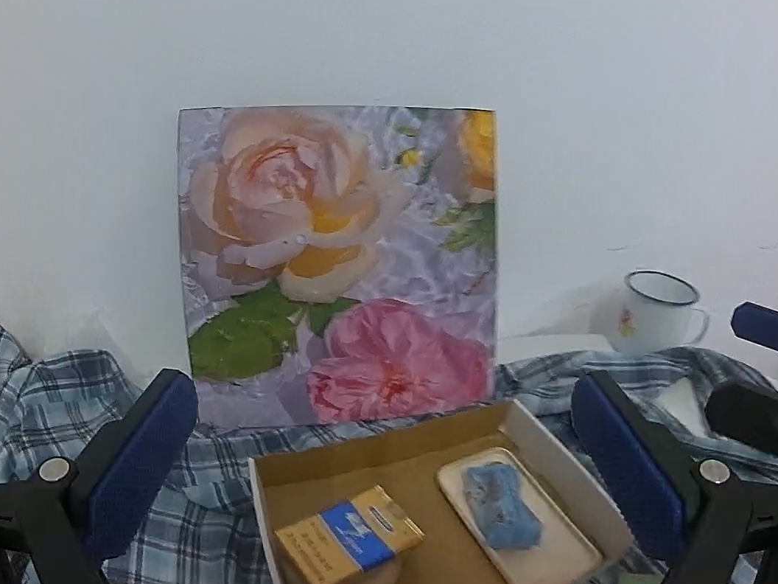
Q: Which half of the photo should I crop off to keep the white enamel mug, right or left?
A: left
Q: Starting above the blue tissue pack, does the gripper need to move left in the image to reach the white enamel mug?
A: no
Q: To fill a windowsill from end to end, which would you need a smaller number of, the blue tissue pack or the white enamel mug?
A: the white enamel mug
Q: Picture a shutter sliding up over the image from the bottom. Which gets covered first: the white enamel mug or the blue tissue pack?
A: the blue tissue pack
Q: For a time-of-flight sensor at the lens, would the blue tissue pack or the white enamel mug return its echo earlier? Answer the blue tissue pack or the white enamel mug.
A: the blue tissue pack
